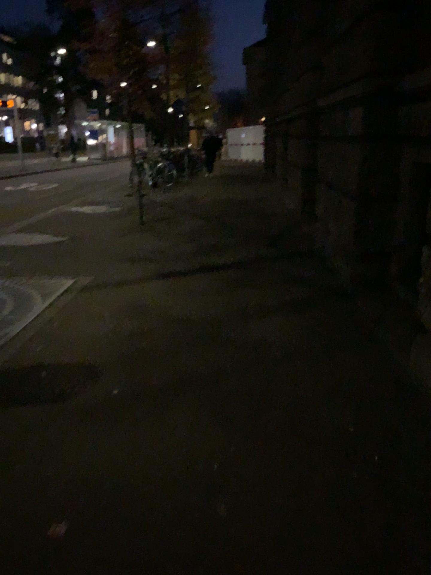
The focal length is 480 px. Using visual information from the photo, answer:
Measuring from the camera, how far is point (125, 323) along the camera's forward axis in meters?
3.67

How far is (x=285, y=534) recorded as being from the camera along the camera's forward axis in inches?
66.0

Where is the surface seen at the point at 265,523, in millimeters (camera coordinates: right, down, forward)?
(180, 868, 1726)

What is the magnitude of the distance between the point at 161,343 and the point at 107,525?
5.37ft

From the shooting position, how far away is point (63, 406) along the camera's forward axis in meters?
2.51

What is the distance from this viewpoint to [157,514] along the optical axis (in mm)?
1771

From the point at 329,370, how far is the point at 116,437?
133cm

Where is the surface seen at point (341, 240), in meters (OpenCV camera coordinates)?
(1.19, -0.38, 4.51)

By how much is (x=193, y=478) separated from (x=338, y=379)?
116 centimetres

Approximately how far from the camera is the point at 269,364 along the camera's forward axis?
2.98 metres

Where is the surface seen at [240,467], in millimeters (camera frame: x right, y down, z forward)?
(108, 784, 2029)

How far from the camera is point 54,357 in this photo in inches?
123

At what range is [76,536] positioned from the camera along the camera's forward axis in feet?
5.47

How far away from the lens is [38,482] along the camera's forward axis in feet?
6.35

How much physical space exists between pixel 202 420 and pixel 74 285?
2.78 metres

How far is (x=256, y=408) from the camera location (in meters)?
2.48

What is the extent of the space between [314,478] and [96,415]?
111 cm
